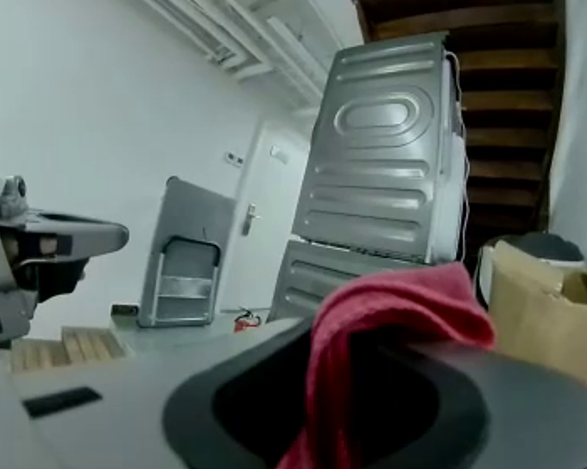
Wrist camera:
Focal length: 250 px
Let me know the depth of the point at (227, 191).
A) 1156mm B) 4996mm C) 2404mm

C)

In this picture, how far from the camera is the point at (337, 2)?
A) 729mm B) 272mm C) 1193mm D) 445mm

C)

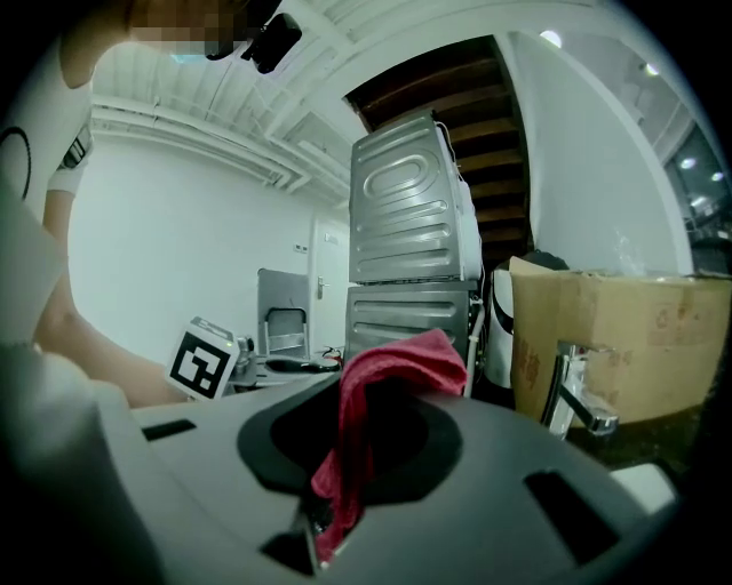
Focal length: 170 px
Let me know the depth of the point at (265, 329).
A) 1650mm B) 2385mm

A)

In this picture, how far from the camera is the point at (307, 144)?
A) 1379mm B) 420mm C) 761mm D) 2499mm

A)

